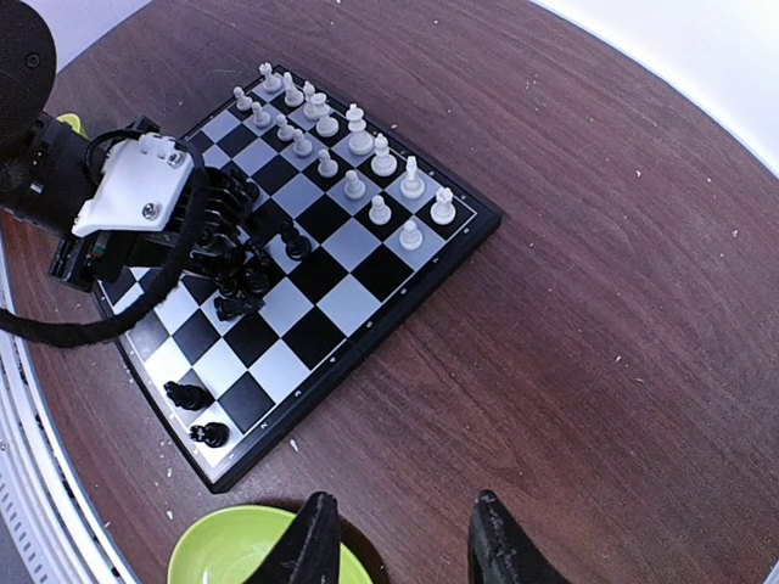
Describe the move, relative to the hand, that would put the fingertips at the green bowl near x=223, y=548.
Head 11.9 centimeters to the left, 16.6 centimeters down and 7.4 centimeters forward.
Need to know: does aligning with the black pawn near x=214, y=432 require a leftward move of the jaws? True or false?
True.
Exercise: find the lateral displacement from the fingertips to the black-and-white checked board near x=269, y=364.
It comes to 8.6 centimeters to the left.
Ignoring left-right and up-down, how far ahead of the fingers along the approach axis is the black pawn near x=214, y=432?
I'd say 11.9 centimeters.
